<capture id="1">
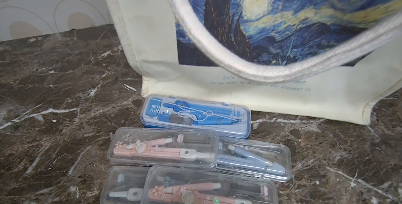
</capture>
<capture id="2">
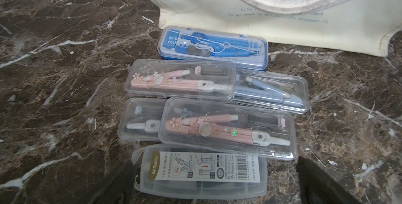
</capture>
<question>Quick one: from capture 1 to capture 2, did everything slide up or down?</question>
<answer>up</answer>
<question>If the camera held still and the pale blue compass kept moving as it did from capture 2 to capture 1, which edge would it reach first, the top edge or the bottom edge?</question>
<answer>the bottom edge</answer>
